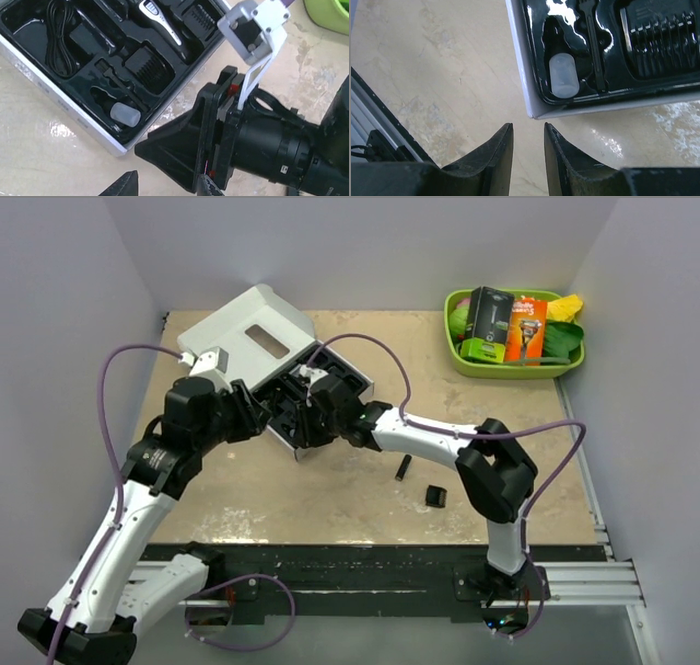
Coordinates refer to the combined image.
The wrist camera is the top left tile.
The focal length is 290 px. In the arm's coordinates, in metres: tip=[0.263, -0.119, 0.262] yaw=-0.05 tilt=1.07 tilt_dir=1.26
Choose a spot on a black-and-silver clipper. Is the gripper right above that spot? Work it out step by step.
Black-and-silver clipper: at (140, 1)
Where the gripper would land: (88, 177)
Gap right in the picture ≈ 0.042 m
Gap up in the picture ≈ 0.227 m
Picture right, in the arm's axes = (cos(yaw), sin(yaw)) = (cos(-0.05), sin(-0.05)) = (0.999, -0.050)
Picture up, in the arm's axes = (-sin(yaw), cos(yaw)) = (0.050, 0.999)
Move = gap right × picture right + gap up × picture up = 0.042 × (0.999, -0.050) + 0.227 × (0.050, 0.999) = (0.053, 0.225) m
Target = tip + move = (0.263, -0.119) + (0.053, 0.225) = (0.316, 0.106) m
Length of the move = √(0.053² + 0.225²) = 0.231 m
Lined up (within 0.02 m)? 0.231 ≥ 0.02, so no
